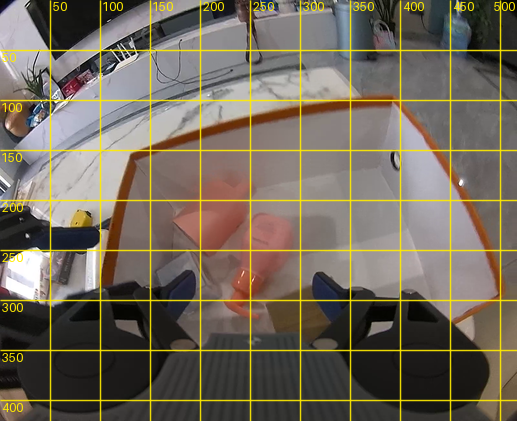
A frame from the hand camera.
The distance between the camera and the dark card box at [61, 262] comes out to 0.30 m.
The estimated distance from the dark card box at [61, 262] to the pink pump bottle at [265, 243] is 0.34 m.
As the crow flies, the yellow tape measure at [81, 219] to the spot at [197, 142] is 0.28 m.
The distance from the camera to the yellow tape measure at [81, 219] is 0.34 m.
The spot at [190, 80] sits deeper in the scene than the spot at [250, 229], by 1.19 m.
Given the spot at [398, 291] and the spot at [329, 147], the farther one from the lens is the spot at [329, 147].
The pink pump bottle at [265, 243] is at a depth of 0.22 m.
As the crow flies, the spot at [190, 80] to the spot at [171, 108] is 1.19 m.
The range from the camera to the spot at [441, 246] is 0.17 m.
